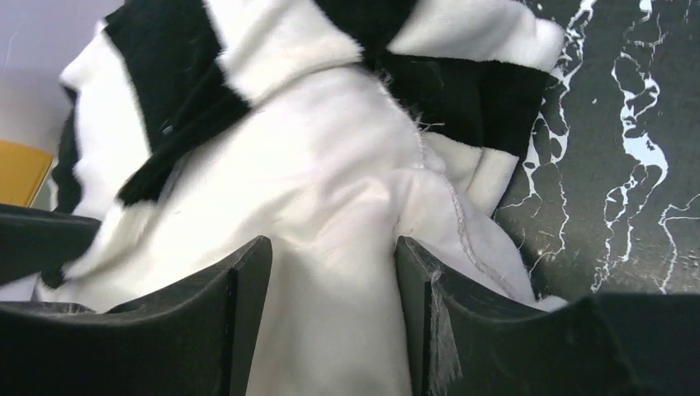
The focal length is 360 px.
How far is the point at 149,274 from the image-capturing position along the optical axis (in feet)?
0.519

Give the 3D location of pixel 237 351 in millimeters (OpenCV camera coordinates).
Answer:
(-32, 43, 102)

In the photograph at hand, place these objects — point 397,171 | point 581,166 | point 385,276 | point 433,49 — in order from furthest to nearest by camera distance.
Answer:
point 581,166, point 433,49, point 397,171, point 385,276

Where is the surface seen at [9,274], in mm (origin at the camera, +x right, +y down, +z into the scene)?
(-149, 32, 154)

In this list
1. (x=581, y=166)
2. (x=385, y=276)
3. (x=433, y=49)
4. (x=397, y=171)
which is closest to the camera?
(x=385, y=276)

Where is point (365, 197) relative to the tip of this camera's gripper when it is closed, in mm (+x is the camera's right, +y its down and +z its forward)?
(14, -19, 0)

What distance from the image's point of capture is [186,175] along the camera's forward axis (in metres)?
0.164

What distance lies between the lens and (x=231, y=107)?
158 mm

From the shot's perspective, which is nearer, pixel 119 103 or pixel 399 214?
pixel 399 214

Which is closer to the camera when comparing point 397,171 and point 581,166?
point 397,171

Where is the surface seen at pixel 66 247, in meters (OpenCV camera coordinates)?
(-0.123, 0.020, 0.153)

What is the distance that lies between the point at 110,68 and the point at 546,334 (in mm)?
244

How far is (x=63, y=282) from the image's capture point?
177 mm

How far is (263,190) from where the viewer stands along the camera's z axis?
14.9 cm

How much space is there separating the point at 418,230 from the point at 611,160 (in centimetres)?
16.1

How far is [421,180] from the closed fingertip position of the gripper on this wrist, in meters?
0.049

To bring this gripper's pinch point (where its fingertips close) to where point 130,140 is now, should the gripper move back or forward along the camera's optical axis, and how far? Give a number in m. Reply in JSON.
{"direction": "forward", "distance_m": 0.029}

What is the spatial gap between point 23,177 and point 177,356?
532mm

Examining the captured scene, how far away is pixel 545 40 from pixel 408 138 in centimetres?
12.3

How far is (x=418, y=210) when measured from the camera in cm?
15.5

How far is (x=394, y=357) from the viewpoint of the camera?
0.133m

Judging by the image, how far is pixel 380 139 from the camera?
0.163 metres

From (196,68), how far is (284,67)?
0.137 ft

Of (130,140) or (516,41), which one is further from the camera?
(516,41)

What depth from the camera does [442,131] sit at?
0.222 meters

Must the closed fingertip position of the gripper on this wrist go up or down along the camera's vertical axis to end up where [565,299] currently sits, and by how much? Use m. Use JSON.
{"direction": "down", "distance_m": 0.045}

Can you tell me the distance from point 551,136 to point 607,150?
34 mm
